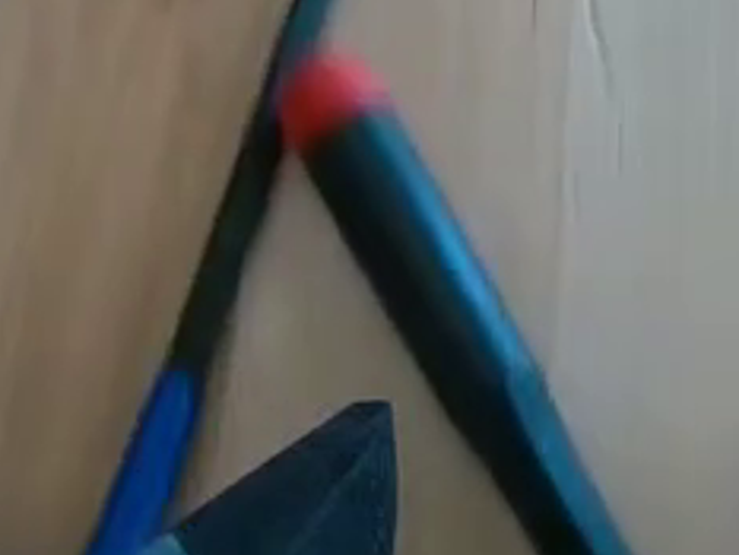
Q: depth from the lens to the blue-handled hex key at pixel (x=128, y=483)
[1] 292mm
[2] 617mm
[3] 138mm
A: 3
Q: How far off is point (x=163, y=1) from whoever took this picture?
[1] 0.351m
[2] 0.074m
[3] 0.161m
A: 3
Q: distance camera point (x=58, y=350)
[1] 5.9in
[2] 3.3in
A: 1
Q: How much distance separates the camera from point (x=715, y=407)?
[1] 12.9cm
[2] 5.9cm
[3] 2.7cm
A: 1
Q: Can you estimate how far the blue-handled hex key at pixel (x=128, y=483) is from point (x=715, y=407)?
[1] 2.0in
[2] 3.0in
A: 2
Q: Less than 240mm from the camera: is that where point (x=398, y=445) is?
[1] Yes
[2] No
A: 1
